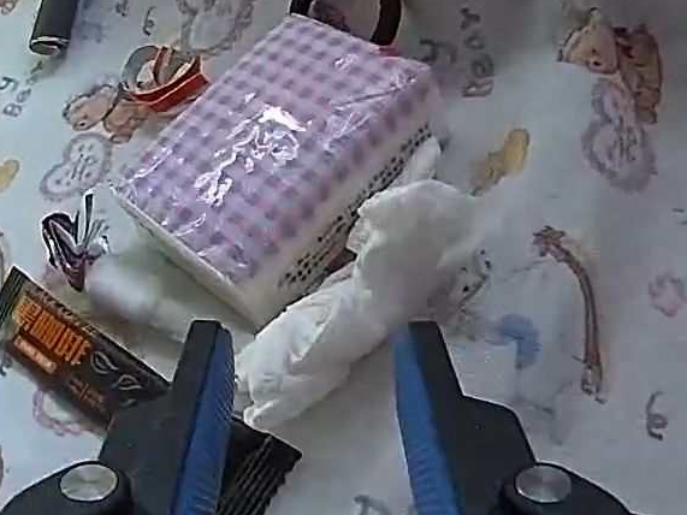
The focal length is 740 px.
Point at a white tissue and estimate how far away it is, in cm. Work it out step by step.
Location: (415, 235)
Edges: (248, 423), (453, 187)
Apparent size = √((453 − 248)² + (423 − 187)²) = 313 px
Actual size ≈ 6.4 cm
Depth = focal length × actual size / apparent size = 740 × 6.4 / 313 = 15.1 cm
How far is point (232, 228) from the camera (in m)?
0.161
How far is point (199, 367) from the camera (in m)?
0.106
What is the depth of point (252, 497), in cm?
14.6
